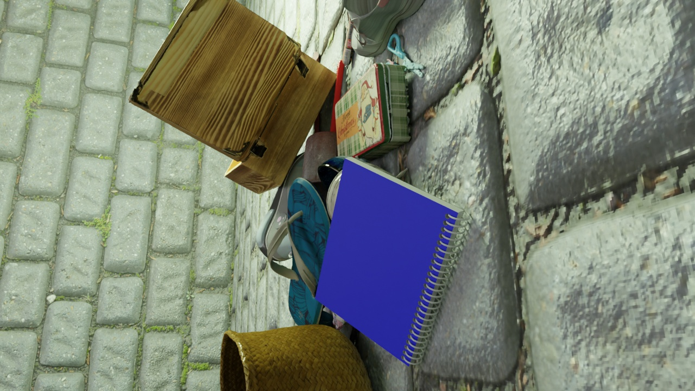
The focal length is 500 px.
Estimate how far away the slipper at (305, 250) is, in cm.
81.6
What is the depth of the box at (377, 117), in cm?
77.0
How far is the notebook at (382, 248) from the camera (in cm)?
60.7
